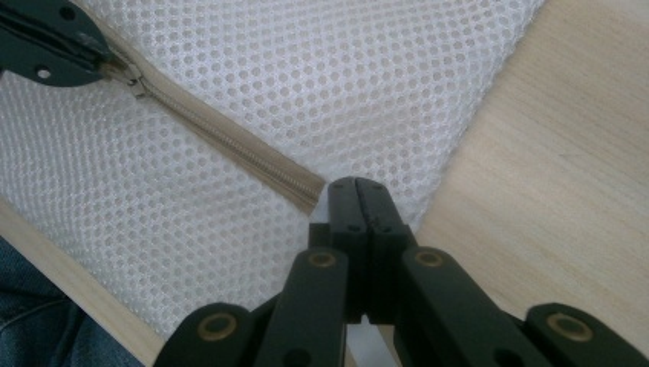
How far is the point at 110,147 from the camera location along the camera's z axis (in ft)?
0.403

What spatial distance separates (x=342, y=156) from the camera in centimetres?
11.3

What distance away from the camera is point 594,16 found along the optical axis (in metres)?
0.108

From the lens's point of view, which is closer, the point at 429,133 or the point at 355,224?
the point at 355,224

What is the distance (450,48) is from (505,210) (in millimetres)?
57

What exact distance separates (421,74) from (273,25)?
0.056 m

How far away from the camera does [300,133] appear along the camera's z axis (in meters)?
0.114

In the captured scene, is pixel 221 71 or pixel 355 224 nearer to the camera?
pixel 355 224

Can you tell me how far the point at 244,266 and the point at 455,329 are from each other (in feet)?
0.254

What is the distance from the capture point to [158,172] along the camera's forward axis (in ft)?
0.391

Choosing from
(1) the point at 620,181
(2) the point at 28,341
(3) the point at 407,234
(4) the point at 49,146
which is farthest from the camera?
(2) the point at 28,341

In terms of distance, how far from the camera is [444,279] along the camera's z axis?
60 mm

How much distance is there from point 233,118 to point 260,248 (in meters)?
0.046

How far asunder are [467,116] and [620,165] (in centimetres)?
5.0

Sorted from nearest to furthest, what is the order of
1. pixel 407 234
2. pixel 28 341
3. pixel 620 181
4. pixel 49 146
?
pixel 407 234 → pixel 620 181 → pixel 49 146 → pixel 28 341

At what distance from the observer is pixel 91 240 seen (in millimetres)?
122

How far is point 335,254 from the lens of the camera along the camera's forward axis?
0.068 meters

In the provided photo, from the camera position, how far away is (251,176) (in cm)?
11.5

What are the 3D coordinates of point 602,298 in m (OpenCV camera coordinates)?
(0.088, 0.037, 0.105)

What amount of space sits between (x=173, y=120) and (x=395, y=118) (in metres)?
0.078

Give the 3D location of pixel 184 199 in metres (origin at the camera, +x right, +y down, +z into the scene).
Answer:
(-0.050, 0.006, 0.118)

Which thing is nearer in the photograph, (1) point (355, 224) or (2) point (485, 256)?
(1) point (355, 224)

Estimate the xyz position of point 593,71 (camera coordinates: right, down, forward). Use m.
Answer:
(0.088, -0.036, 0.107)
